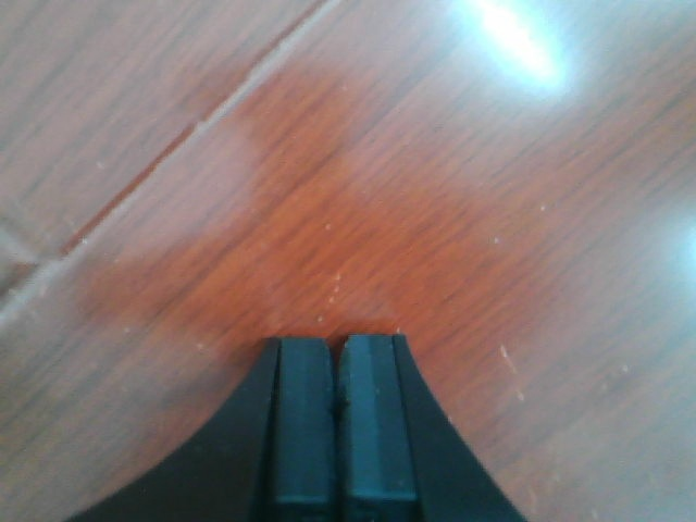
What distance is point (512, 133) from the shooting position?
111 millimetres

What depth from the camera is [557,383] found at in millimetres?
125

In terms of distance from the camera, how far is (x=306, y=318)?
0.116 m

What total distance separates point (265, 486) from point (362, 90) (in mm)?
73

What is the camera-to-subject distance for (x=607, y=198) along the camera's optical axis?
0.116 metres

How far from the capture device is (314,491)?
77 mm

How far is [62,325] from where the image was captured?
115 mm

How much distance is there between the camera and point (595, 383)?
12.5cm

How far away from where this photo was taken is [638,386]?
0.125m

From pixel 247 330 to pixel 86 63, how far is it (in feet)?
0.202

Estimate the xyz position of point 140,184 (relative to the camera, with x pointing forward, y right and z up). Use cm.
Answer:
(10.9, -3.9, 1.1)

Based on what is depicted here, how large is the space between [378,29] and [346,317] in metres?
0.059

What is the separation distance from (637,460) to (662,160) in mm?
71

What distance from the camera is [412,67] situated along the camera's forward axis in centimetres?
10.6

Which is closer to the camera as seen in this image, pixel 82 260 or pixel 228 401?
pixel 228 401

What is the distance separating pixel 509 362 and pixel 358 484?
6.1 cm

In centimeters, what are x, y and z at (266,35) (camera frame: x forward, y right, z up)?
(10.3, -1.3, 3.9)

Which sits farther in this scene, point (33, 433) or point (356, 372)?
point (33, 433)

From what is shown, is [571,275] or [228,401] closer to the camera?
[228,401]

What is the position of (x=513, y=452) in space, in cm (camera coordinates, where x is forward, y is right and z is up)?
(12.8, 4.2, -5.0)

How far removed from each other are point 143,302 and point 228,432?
0.048 meters
